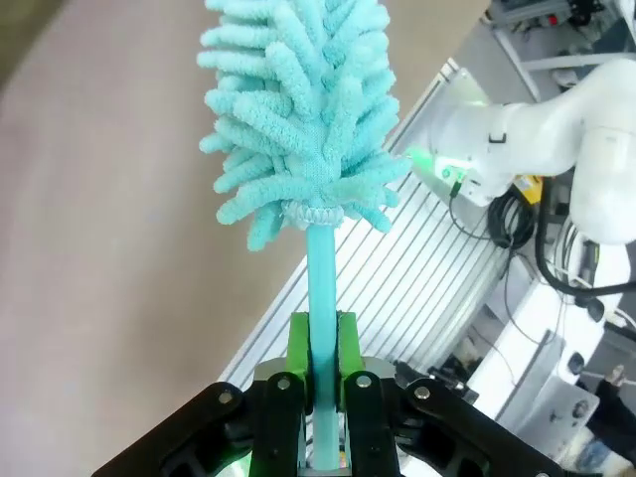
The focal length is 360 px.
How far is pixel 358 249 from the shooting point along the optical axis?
62.5cm

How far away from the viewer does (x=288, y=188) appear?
0.104 meters

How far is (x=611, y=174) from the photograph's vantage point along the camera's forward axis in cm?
30.6

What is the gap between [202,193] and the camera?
1.235ft

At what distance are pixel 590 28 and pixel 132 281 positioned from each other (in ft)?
9.388

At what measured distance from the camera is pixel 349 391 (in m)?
0.105

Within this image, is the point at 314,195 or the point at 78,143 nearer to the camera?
the point at 314,195

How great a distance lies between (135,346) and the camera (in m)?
0.386

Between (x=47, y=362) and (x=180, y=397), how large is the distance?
0.184 m

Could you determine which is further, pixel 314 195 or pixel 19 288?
pixel 19 288

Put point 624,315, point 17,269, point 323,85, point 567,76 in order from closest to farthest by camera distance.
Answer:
point 323,85, point 17,269, point 624,315, point 567,76

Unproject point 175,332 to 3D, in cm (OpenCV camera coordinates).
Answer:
(-17.1, 10.6, 40.1)

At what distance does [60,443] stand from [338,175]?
0.556 meters

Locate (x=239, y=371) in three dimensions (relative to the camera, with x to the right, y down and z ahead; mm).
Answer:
(-137, 224, 598)

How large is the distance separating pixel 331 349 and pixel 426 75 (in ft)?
1.426

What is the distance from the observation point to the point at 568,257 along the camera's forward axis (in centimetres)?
71.4

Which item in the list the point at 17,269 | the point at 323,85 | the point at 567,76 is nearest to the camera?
the point at 323,85

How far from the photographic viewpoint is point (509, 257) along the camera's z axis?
2.527 ft

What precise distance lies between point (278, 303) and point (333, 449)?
0.471 metres

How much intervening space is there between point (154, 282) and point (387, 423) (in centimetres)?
35.5

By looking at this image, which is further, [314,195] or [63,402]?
[63,402]

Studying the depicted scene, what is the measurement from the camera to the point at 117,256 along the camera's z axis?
0.357m

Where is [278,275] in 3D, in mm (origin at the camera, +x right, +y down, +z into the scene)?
(-47, 38, 431)
